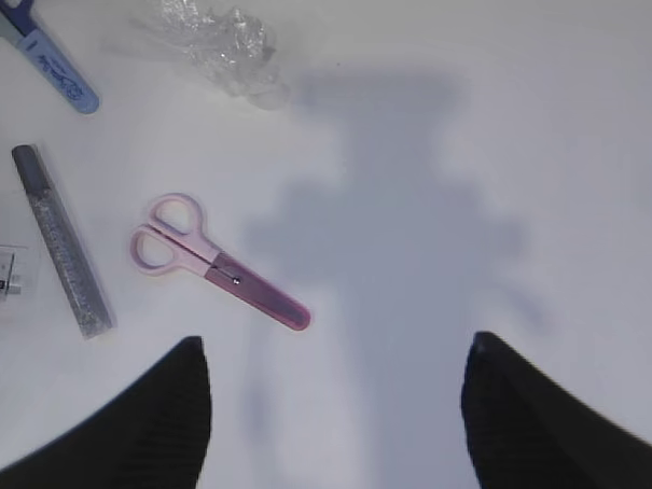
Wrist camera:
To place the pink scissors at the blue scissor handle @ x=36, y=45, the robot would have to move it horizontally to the left in the image.
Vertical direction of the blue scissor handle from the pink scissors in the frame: up
